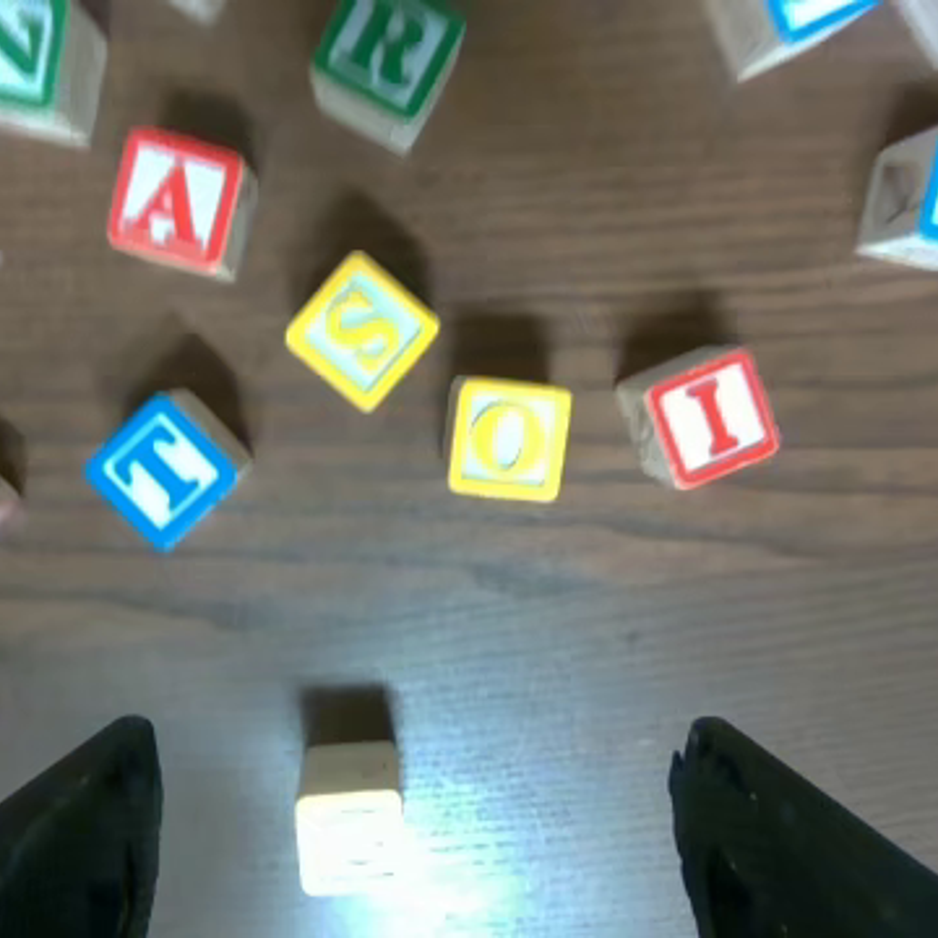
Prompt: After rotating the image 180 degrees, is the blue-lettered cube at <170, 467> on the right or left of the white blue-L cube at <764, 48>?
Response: right

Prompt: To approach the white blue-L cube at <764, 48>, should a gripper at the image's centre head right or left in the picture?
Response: right

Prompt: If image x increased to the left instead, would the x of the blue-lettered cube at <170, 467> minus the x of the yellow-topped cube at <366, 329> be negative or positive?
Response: positive

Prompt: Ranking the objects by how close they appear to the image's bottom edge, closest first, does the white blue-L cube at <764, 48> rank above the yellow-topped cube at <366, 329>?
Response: no

